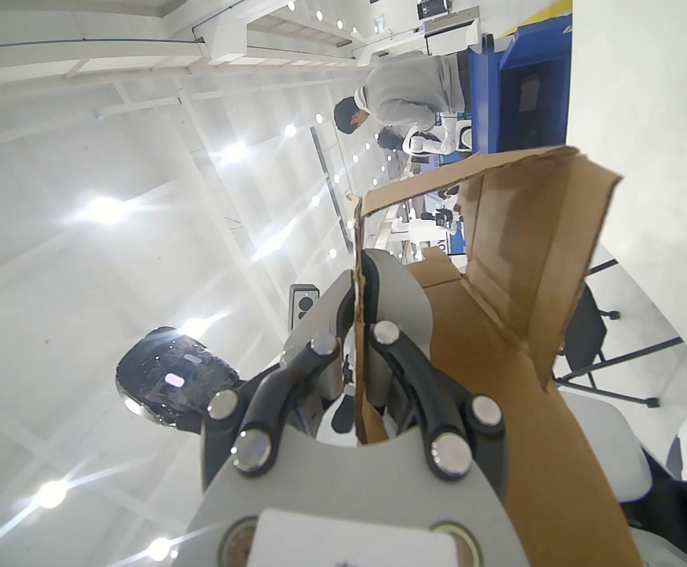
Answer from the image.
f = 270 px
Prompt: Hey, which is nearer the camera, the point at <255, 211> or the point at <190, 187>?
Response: The point at <190, 187>.

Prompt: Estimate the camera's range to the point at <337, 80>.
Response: About 6.4 m.

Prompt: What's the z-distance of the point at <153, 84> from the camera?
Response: About 3.4 m.

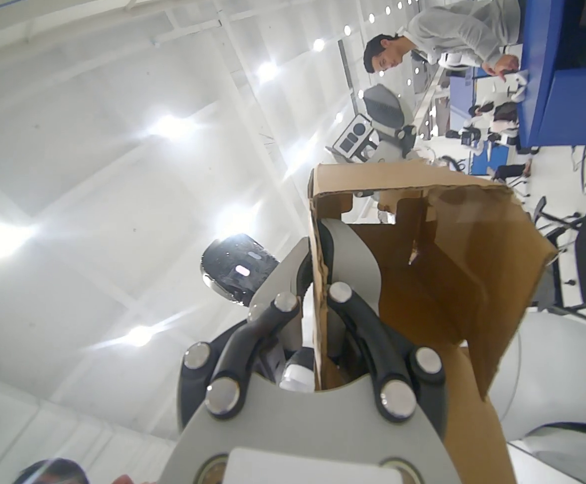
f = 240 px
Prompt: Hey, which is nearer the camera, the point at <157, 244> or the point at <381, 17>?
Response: The point at <157, 244>.

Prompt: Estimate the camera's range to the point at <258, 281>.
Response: About 0.6 m.

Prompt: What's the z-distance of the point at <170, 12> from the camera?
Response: About 3.1 m.

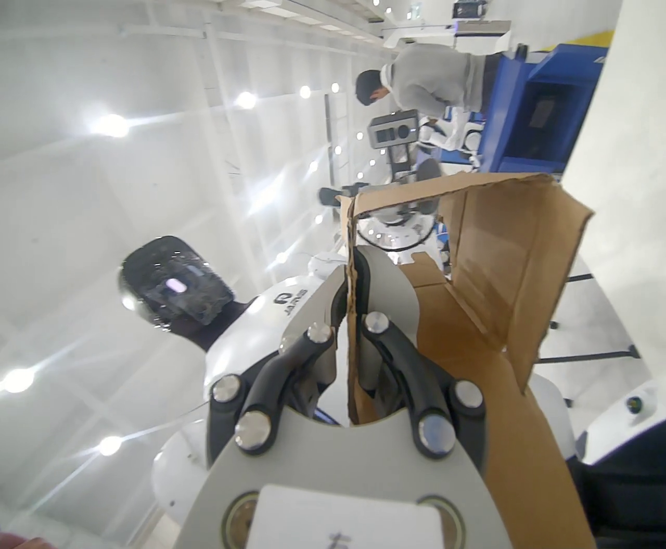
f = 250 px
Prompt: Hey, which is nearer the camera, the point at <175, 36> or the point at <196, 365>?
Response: The point at <175, 36>.

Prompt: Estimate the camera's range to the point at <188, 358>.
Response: About 3.9 m.

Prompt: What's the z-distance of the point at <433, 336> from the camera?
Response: About 0.2 m.

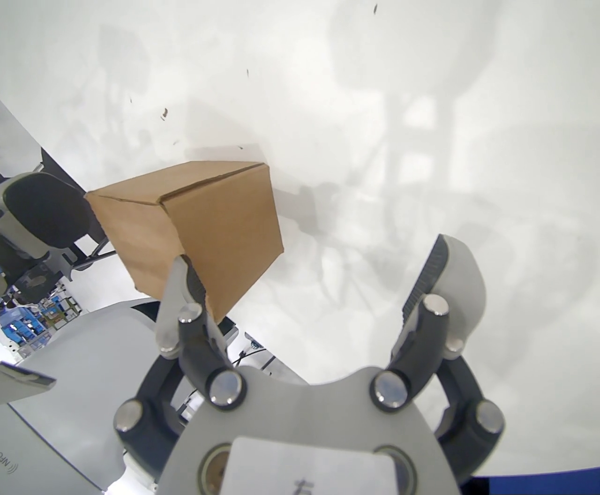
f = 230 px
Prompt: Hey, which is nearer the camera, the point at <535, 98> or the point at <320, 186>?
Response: The point at <535, 98>.

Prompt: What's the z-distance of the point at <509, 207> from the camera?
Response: About 0.1 m.

